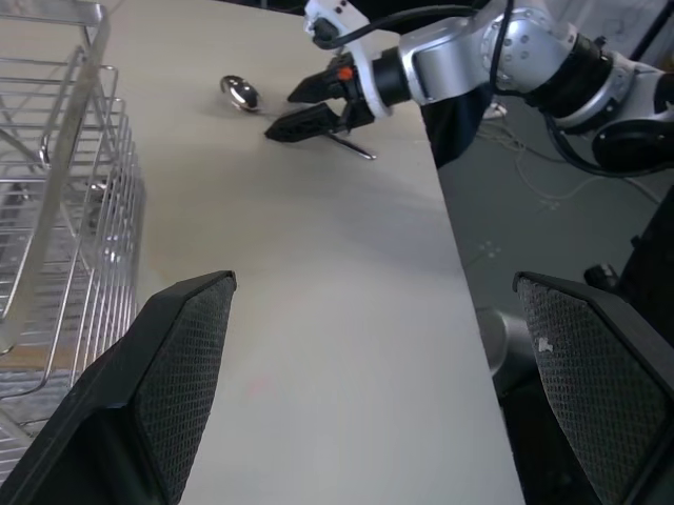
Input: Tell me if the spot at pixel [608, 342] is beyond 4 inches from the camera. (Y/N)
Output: N
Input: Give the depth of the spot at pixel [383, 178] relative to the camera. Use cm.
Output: That's 39.7 centimetres.
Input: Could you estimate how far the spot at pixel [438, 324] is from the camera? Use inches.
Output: I'd estimate 11.7 inches.
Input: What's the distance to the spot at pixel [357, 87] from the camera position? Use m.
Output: Somewhere near 0.366 metres.
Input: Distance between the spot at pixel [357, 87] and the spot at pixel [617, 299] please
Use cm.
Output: Looks like 33.1 centimetres.
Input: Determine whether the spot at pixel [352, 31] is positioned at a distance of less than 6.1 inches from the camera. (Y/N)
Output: N
